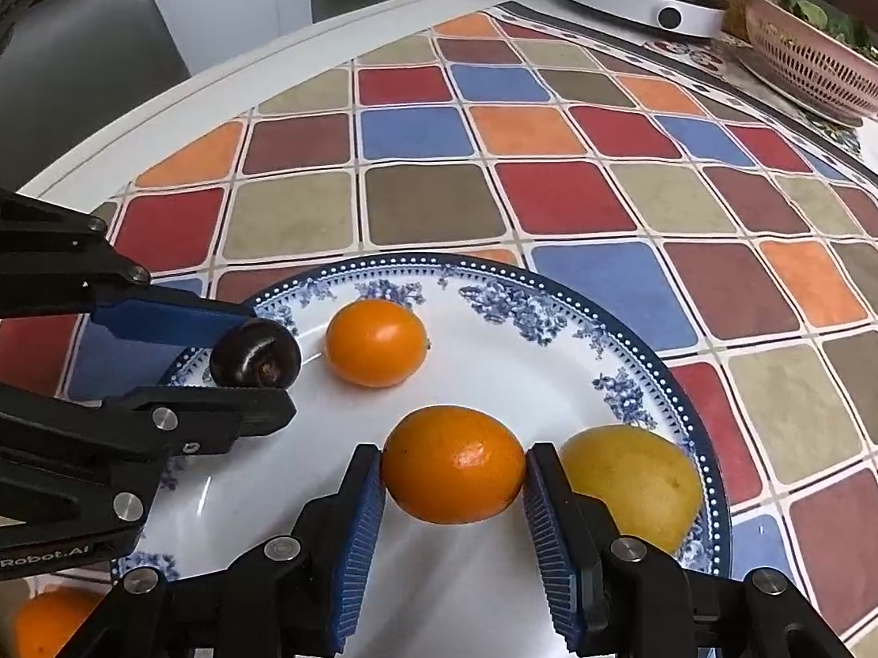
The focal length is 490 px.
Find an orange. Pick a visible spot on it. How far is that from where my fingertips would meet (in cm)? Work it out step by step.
Where the fingertips would meet: pixel (457, 461), depth ≈ 12.9 cm
Orange: pixel (453, 464), depth ≈ 10.7 cm
Forward = object depth − fingertip depth = 10.7 − 12.9 = -2.2 cm
Right of the fingertips ≈ -0.1 cm
Down from the fingertips ≈ -0.5 cm
Distance = √(forward² + right² + down²) = √((-2.2)² + (-0.1)² + (-0.5)²) = 2.3 cm
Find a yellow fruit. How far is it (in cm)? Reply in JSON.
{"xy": [637, 486], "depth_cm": 11.9}
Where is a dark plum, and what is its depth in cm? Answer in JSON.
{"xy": [255, 354], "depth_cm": 13.9}
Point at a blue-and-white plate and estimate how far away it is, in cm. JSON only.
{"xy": [495, 637], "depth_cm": 12.9}
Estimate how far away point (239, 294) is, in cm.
20.9
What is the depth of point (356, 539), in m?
0.086
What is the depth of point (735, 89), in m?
0.411
